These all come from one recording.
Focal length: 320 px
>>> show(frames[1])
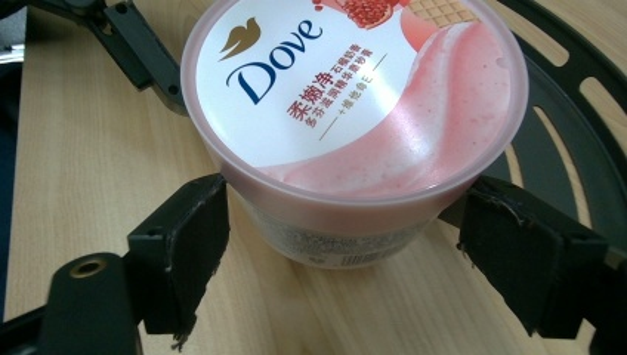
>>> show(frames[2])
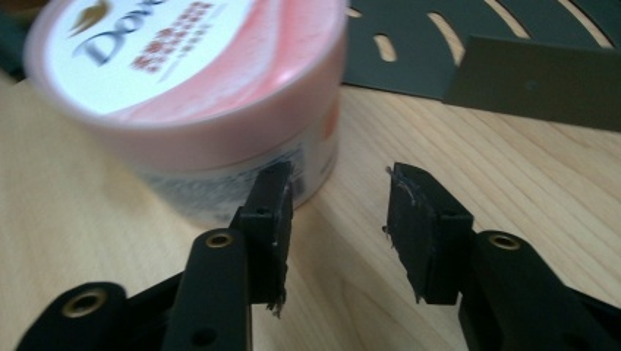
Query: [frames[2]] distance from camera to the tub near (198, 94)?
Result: about 7.9 cm
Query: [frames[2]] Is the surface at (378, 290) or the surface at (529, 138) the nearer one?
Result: the surface at (378, 290)
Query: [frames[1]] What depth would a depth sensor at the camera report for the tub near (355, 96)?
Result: about 7.5 cm
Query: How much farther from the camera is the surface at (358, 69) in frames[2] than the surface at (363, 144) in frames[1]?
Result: 10.7 cm
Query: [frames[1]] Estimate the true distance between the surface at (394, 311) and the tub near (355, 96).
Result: about 12.9 cm
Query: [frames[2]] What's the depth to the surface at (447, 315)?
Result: about 11.4 cm
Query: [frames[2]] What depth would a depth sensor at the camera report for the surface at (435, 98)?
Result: about 16.5 cm
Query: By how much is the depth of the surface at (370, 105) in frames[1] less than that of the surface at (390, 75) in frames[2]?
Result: 10.0 cm
